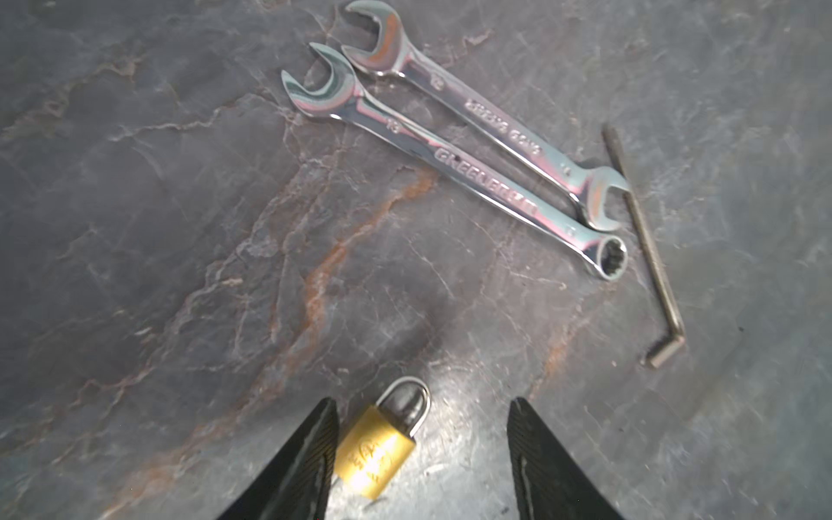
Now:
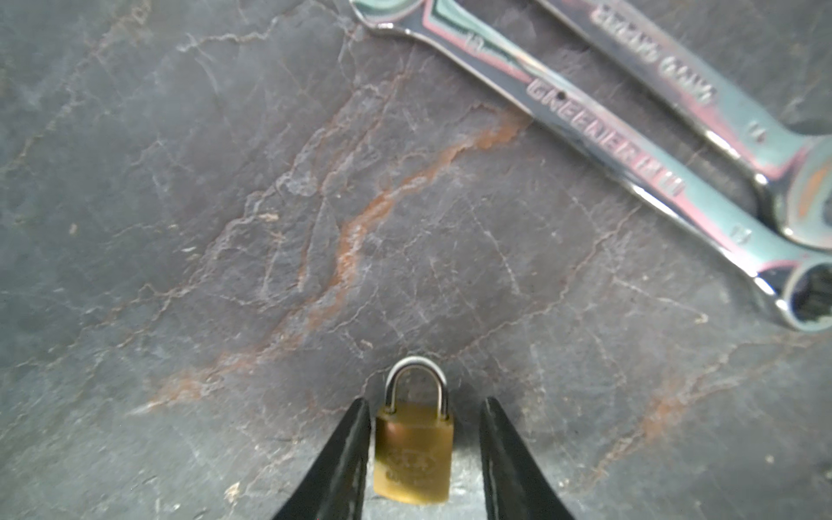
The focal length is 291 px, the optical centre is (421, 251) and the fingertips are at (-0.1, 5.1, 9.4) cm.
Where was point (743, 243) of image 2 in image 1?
[572, 236]
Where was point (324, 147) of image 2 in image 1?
[280, 213]
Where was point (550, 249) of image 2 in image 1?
[468, 261]
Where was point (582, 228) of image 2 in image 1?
[485, 243]
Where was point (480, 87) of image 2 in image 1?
[401, 154]
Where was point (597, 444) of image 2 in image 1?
[523, 391]
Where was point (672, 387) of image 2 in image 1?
[556, 335]
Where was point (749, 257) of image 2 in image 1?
[577, 243]
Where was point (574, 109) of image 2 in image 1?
[466, 166]
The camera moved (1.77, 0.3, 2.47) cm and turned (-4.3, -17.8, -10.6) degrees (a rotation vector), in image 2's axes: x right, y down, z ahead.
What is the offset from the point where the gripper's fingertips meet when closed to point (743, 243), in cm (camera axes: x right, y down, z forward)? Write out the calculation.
In image 1: (572, 236)
Lens distortion: small
Without the rotation = (572, 236) rotated by (4.3, 17.8, 10.6) degrees = (717, 253)
Disparity in x = 717 - 743 = -26 px
Pixels from centre = 717 - 421 = 296 px
Depth = (focal length * move right - pixels from centre * move ahead) / disparity = (291 * 1.77 - 296 * 2.47) / (-26) = (515.07 - 731.12) / (-26) = -216.05 / (-26) = 8.3 cm
Right of the camera = (x - centre x) * depth / focal length = (743 - 421) * 8.3 / 291 = 9.2 cm
Down from the camera = (y - centre y) * depth / focal length = (243 - 251) * 8.3 / 291 = -0.2 cm
Offset = (right, down, depth) - fingertips = (9.2, -0.2, 8.3) - (-0.1, 5.1, 9.4) = (9.3, -5.3, -1.1) cm
Between the fingers? no
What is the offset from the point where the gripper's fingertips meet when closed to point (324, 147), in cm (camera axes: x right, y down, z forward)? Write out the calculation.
In image 1: (280, 213)
Lens distortion: small
Without the rotation = (280, 213) rotated by (4.3, 17.8, 10.6) degrees = (389, 179)
Disparity in x = 389 - 324 = 65 px
Pixels from centre = 389 - 421 = -32 px
Depth = (focal length * move right - pixels from centre * move ahead) / disparity = (291 * 1.77 - (-32) * 2.47) / 65 = (515.07 - (-79.04)) / 65 = 594.11 / 65 = 9.1 cm
Right of the camera ~ -3.1 cm
Down from the camera ~ -3.1 cm
Offset = (right, down, depth) - fingertips = (-3.1, -3.1, 9.1) - (-0.1, 5.1, 9.4) = (-3.0, -8.2, -0.3) cm
Between the fingers? no
